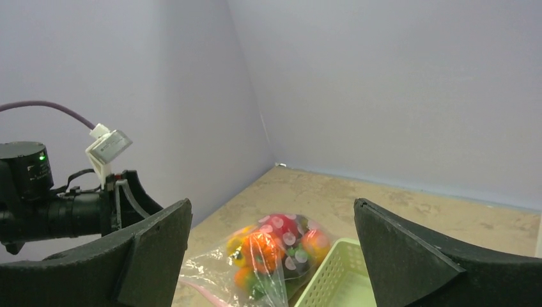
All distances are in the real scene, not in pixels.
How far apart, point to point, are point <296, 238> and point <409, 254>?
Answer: That's roughly 47.7 centimeters.
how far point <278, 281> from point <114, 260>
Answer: About 45.7 centimeters apart.
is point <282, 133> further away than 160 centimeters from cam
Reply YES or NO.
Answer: NO
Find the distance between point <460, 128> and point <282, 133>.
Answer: About 57.3 centimeters.
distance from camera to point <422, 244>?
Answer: Depth: 8.2 centimeters.
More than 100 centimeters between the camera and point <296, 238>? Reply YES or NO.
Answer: NO
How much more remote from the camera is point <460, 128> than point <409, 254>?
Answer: By about 53.9 centimeters.
